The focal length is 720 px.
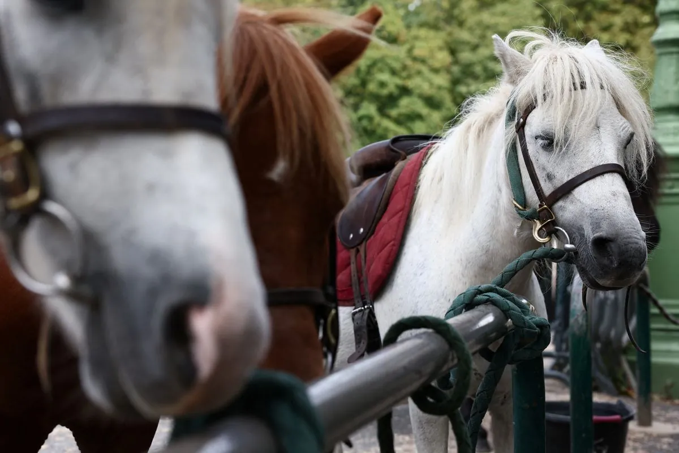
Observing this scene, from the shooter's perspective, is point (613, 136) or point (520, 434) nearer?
point (520, 434)

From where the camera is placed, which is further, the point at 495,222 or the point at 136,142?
the point at 495,222

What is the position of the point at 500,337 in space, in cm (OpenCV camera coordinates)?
(36, 25, 160)

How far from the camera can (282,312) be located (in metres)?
1.60

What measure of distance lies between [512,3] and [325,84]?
44.3ft

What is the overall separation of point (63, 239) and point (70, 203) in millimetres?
47

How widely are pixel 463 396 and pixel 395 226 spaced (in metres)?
2.13

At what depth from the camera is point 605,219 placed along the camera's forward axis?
2607 millimetres

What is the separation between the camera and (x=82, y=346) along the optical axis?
918 millimetres

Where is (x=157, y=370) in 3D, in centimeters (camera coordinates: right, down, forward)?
(-21, 17, 83)

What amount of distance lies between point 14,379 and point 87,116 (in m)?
0.95

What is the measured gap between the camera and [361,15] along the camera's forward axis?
6.21ft

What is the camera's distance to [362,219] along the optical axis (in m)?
3.53

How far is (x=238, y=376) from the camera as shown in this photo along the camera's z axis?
0.81m

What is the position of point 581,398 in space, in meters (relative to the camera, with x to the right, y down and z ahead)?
(1.15, 0.81, 3.41)

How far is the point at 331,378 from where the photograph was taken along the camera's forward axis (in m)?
0.91

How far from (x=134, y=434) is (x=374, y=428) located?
364 cm

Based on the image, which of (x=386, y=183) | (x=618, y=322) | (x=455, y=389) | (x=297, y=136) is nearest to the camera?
(x=455, y=389)

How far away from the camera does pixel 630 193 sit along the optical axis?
10.2ft

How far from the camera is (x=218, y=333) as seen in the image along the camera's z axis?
2.65ft

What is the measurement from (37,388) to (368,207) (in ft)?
7.00

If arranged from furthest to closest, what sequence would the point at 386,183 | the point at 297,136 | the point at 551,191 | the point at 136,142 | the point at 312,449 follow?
the point at 386,183, the point at 551,191, the point at 297,136, the point at 136,142, the point at 312,449

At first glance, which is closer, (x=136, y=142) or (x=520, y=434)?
(x=136, y=142)
